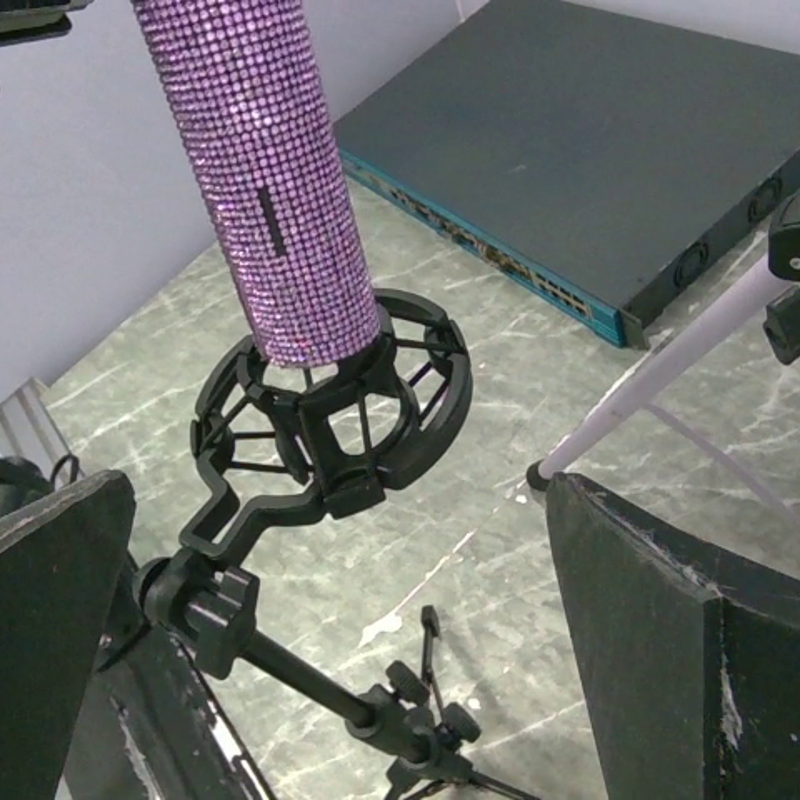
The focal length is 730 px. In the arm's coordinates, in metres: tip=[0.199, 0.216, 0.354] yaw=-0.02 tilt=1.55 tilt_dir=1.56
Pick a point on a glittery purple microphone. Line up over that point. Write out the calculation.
Glittery purple microphone: at (232, 54)
Going straight down, the gripper lands at: (594, 791)
Error right in the picture ≈ -0.003 m
Error up in the picture ≈ 0.081 m
Picture right, in the arm's axes = (cos(yaw), sin(yaw)) = (cos(-0.02), sin(-0.02)) = (1.000, -0.020)
Picture up, in the arm's axes = (-sin(yaw), cos(yaw)) = (0.020, 1.000)
Move = error right × picture right + error up × picture up = -0.003 × (1.000, -0.020) + 0.081 × (0.020, 1.000) = (-0.001, 0.081) m
Target = tip + move = (0.199, 0.216) + (-0.001, 0.081) = (0.198, 0.297) m
Distance to move = √((-0.001)² + 0.081²) = 0.081 m
Lined up before moving (within 0.02 m)? 0.081 ≥ 0.02, so no
